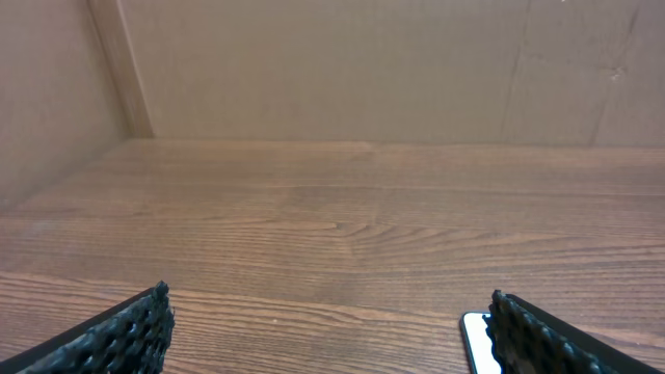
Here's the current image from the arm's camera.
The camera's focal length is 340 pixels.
Prompt: What's the sideways correction so the jaws line up with the phone, in inches?
Response: 4.3 in right

Prompt: With 9 in more along my pointing direction, would I still be short of the phone?
Response: no

Prompt: Please tell me how far I should go up or down in the gripper's own frame to center on the phone. Answer in inches.
Response: 5.9 in down

